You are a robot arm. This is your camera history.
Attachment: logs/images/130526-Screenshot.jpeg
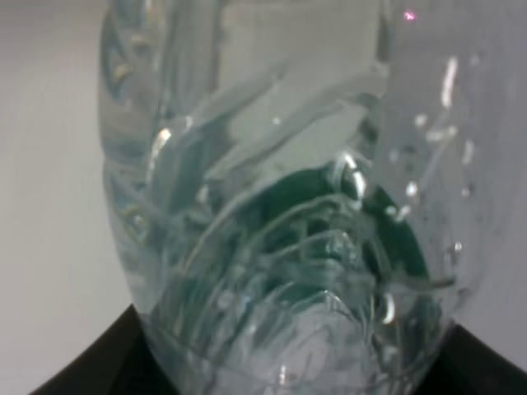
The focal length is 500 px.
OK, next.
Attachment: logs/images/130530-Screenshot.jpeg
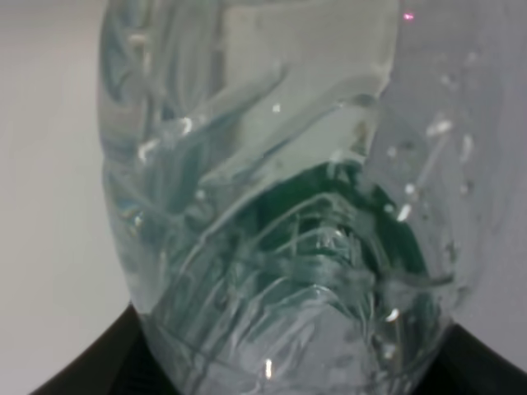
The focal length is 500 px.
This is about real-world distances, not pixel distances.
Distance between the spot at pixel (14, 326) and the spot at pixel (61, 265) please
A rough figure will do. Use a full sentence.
The Euclidean distance from the spot at pixel (14, 326) to the spot at pixel (61, 265) measures 3 centimetres.
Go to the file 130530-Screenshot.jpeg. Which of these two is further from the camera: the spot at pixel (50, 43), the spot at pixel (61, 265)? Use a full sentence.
Out of the spot at pixel (50, 43) and the spot at pixel (61, 265), the one further from the camera is the spot at pixel (61, 265).
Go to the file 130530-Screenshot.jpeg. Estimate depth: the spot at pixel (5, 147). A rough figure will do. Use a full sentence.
Along the camera's viewing axis, the spot at pixel (5, 147) is 18 centimetres out.
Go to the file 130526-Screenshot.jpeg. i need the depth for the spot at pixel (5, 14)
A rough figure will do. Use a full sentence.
The spot at pixel (5, 14) is at a depth of 16 centimetres.
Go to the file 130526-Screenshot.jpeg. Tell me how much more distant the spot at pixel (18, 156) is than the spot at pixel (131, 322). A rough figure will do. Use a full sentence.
Behind the spot at pixel (131, 322), at a greater camera distance, sits the spot at pixel (18, 156), by 8 centimetres.
